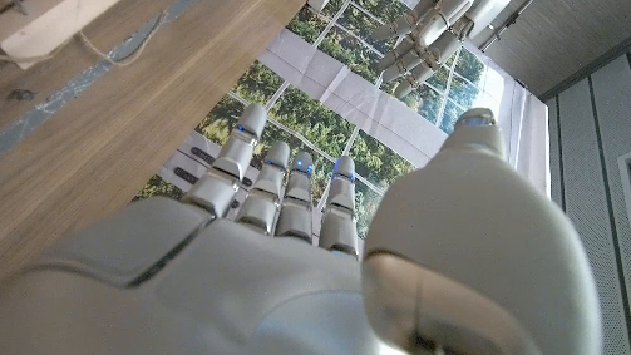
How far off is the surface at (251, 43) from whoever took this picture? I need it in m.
0.583 meters
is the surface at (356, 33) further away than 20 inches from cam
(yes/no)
Yes
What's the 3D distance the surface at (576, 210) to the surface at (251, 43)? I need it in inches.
68.8 inches
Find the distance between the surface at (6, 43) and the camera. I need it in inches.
7.1 inches
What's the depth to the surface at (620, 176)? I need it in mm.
1268 millimeters
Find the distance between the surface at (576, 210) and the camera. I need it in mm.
1376 millimeters
